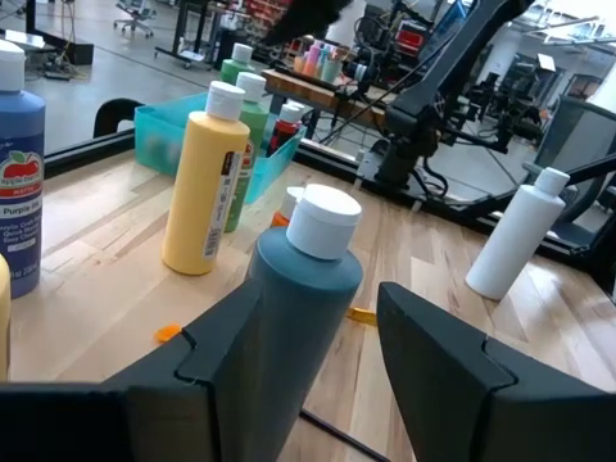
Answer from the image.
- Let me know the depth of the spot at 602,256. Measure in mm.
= 802
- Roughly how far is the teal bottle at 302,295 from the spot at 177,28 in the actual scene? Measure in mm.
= 4728
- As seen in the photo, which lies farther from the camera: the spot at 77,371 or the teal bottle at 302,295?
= spot at 77,371
